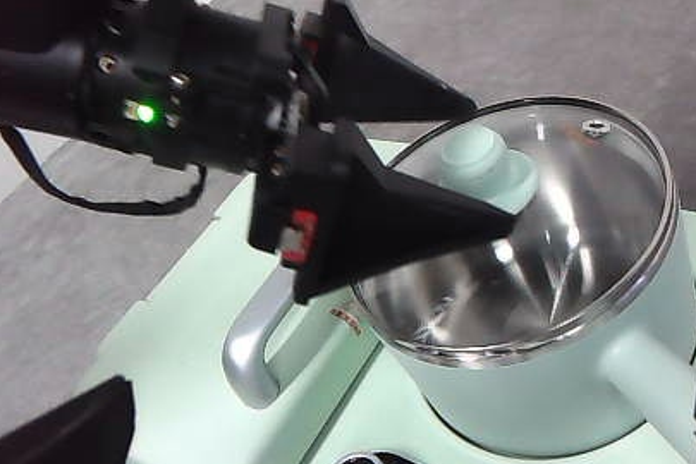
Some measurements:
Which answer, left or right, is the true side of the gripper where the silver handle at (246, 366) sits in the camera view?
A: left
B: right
A: left
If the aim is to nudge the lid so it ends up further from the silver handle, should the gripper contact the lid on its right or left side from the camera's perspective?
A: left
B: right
A: left
